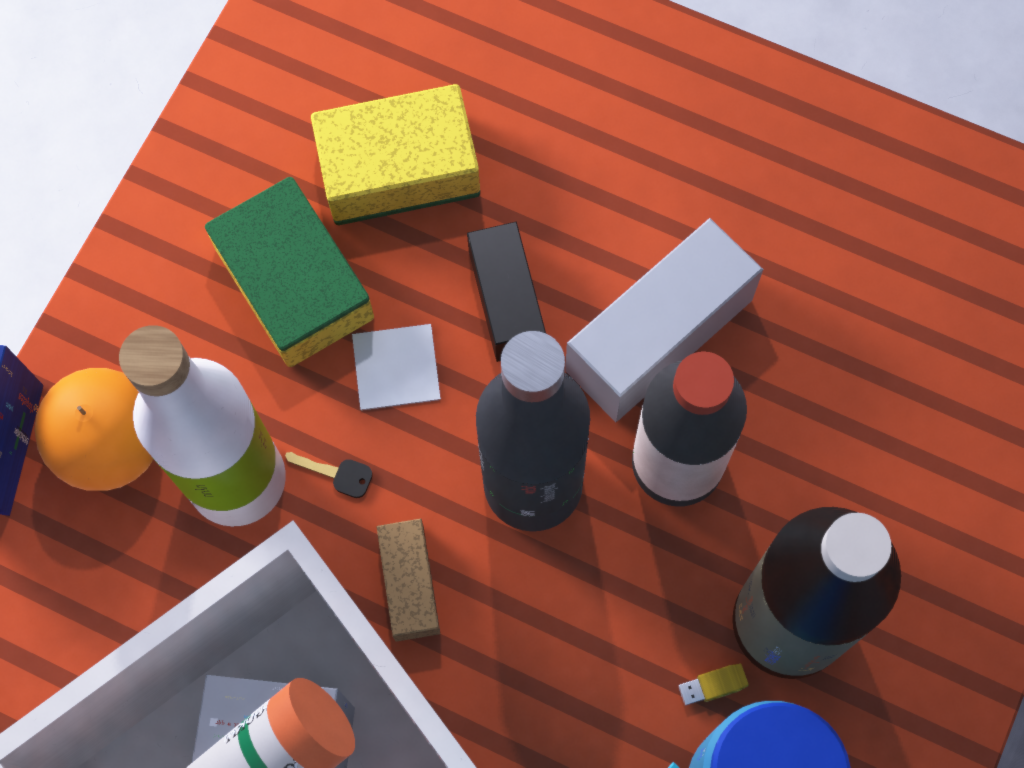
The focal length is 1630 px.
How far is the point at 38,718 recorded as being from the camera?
82.8 cm

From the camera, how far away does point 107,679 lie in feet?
2.733

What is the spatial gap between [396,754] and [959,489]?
369 millimetres

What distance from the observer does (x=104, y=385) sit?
3.090 ft

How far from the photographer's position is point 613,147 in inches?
41.43

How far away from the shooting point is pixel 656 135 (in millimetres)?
1055

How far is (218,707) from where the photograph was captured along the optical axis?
85.6 cm

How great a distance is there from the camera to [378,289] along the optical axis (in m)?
1.025

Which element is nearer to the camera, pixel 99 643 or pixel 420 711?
pixel 420 711

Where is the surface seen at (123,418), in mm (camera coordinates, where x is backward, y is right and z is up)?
(-936, -223, -20)

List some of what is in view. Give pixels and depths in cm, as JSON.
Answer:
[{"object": "block", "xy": [662, 318], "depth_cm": 95.8}]

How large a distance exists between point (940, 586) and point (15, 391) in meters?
0.557

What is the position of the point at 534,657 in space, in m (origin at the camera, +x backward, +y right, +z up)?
(-0.953, 0.013, -0.160)

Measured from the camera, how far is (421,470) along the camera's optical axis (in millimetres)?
989

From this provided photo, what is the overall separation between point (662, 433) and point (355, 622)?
19.0cm

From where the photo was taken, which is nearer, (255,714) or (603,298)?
(255,714)

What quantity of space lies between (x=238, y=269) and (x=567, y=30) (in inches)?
10.85
